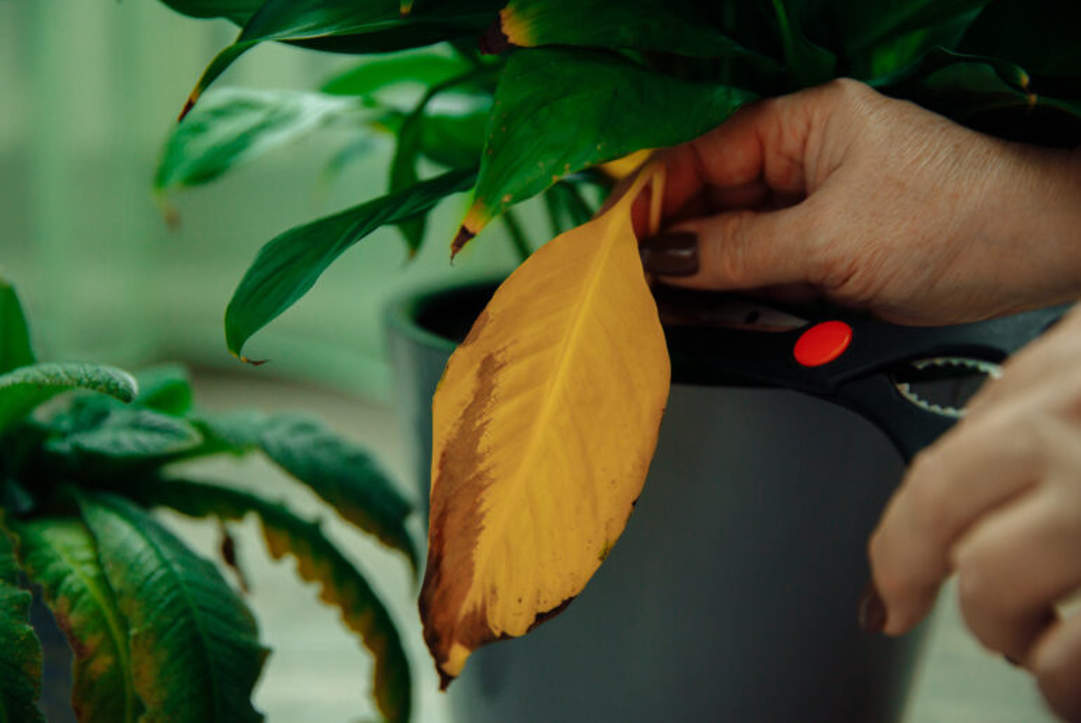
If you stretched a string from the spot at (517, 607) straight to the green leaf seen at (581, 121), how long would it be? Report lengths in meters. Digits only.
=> 0.150
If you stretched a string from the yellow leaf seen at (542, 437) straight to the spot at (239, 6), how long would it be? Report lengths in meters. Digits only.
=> 0.202
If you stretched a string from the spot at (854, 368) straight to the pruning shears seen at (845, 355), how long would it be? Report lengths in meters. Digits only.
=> 0.005
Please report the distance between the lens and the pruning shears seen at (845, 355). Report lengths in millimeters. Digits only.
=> 447
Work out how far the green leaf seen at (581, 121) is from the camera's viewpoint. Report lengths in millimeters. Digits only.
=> 420
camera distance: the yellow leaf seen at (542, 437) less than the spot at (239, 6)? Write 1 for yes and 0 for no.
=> 1
